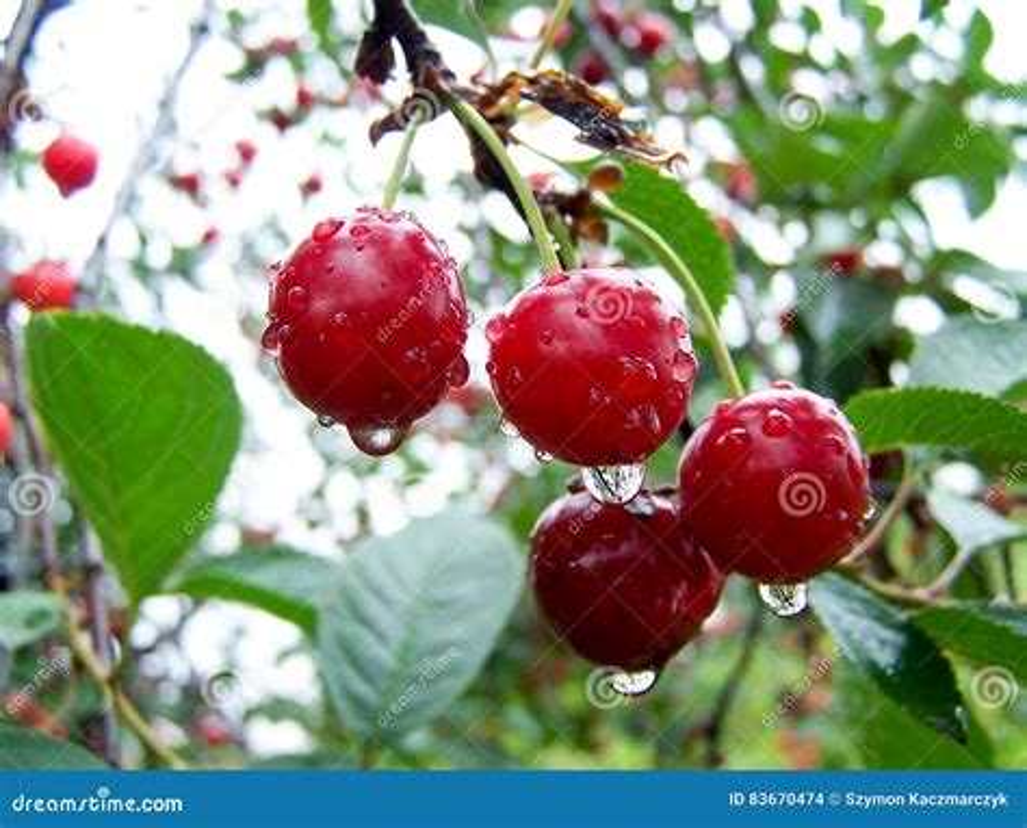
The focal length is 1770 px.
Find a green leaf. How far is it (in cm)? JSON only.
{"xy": [135, 434], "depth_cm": 23.3}
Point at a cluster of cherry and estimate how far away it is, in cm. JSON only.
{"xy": [586, 417], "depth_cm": 17.3}
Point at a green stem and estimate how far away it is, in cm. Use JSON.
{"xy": [687, 287], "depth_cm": 19.7}
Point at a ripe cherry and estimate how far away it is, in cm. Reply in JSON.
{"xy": [369, 324], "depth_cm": 17.2}
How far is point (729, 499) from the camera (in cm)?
18.4
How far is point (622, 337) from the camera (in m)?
0.173
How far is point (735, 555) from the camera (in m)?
0.186
